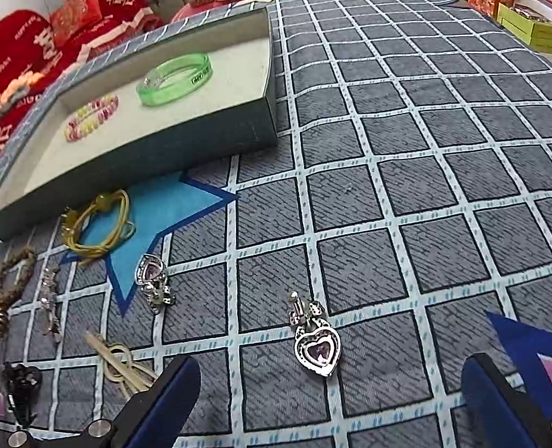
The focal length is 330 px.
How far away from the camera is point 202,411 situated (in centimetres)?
12.0

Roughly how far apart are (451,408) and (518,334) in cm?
4.3

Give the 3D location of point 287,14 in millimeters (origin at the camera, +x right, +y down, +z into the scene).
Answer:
(3, -274, 374)

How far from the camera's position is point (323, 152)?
0.189m

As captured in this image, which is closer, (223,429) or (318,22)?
(223,429)

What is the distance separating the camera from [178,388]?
0.094 meters

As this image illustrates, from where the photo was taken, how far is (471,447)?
0.085 metres

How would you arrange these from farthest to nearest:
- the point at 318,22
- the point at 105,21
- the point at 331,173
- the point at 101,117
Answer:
the point at 105,21
the point at 318,22
the point at 101,117
the point at 331,173

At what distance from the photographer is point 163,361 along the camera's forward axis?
0.456 feet

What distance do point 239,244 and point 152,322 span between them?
58mm

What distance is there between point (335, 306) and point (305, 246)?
0.033 m

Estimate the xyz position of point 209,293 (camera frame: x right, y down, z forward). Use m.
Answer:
(-0.032, 0.032, 0.154)

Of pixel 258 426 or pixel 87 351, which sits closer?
pixel 258 426

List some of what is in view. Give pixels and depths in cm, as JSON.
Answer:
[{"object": "tray", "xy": [208, 122], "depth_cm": 18.6}, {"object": "heart pendant", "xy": [319, 347], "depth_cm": 12.2}]

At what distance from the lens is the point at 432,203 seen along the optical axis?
152mm

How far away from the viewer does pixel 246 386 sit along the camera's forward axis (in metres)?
0.123

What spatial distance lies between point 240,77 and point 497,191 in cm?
22.4

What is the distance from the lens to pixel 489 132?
173 millimetres
